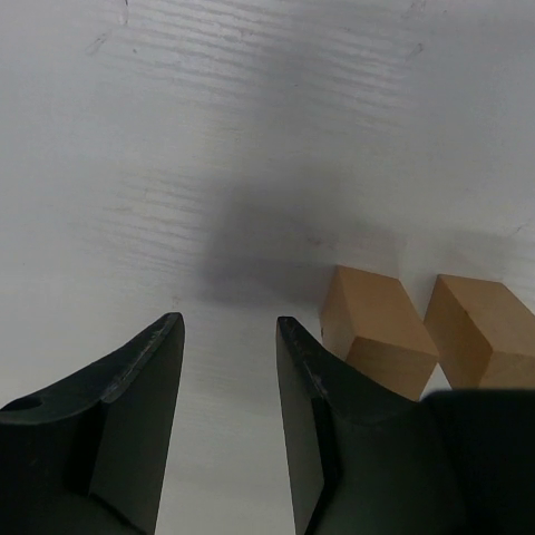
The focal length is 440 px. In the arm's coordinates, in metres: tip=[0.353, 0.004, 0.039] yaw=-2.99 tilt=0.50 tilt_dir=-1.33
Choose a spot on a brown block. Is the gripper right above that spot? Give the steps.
Brown block: at (493, 344)
Where the gripper would land: (234, 294)
Offset right in the image ≈ 0.075 m
Offset up in the image ≈ 0.009 m, after correcting for the viewing angle (in raw pixels, the point is below the landing spot)
Image right, in the arm's axes = (cos(yaw), sin(yaw)) = (cos(-2.99), sin(-2.99)) = (-0.989, -0.151)
Image up, in the arm's axes = (-sin(yaw), cos(yaw)) = (0.151, -0.989)
Move = offset right · image right + offset up · image up = 0.075 · (-0.989, -0.151) + 0.009 · (0.151, -0.989) = (-0.073, -0.020) m
Goal = tip + move = (0.353, 0.004) + (-0.073, -0.020) = (0.280, -0.016) m
Distance to move = √((-0.073)² + (-0.020)²) = 0.076 m
Lined up (within 0.02 m)? 0.076 ≥ 0.02, so no
